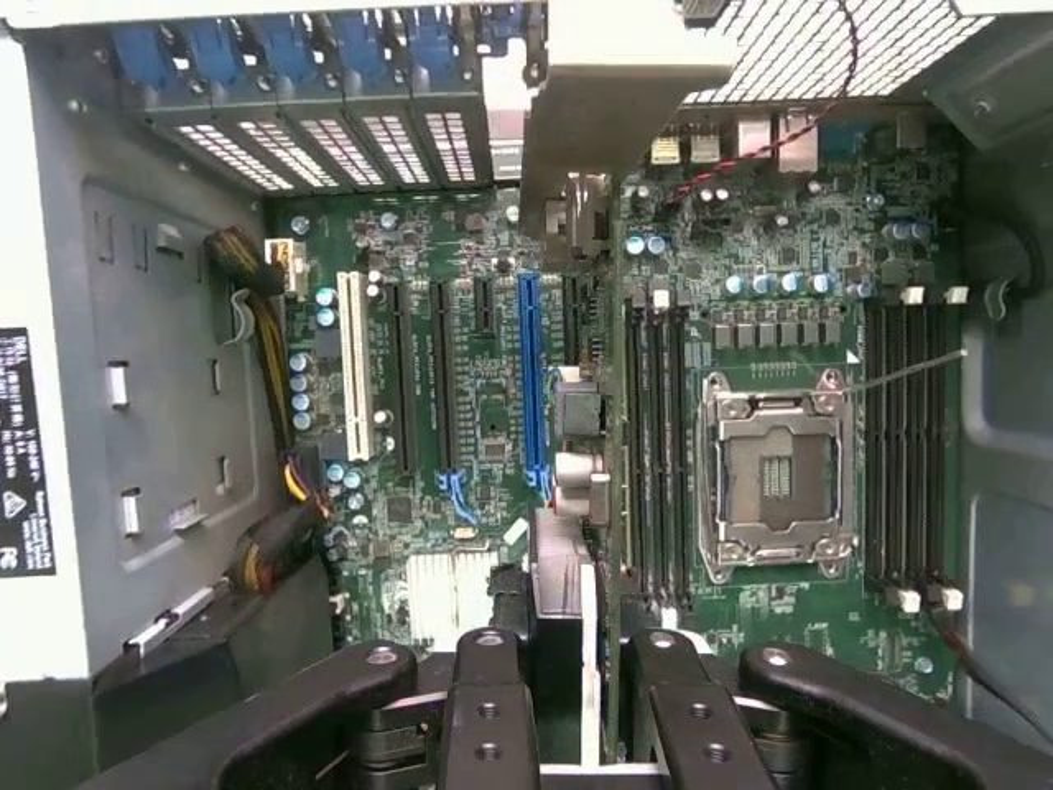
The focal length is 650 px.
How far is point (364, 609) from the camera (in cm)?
31.5
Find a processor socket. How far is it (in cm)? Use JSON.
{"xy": [774, 448], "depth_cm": 30.9}
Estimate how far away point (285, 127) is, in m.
0.214
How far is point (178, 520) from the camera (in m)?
0.219
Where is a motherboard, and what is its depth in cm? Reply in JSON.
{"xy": [729, 354], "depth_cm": 30.9}
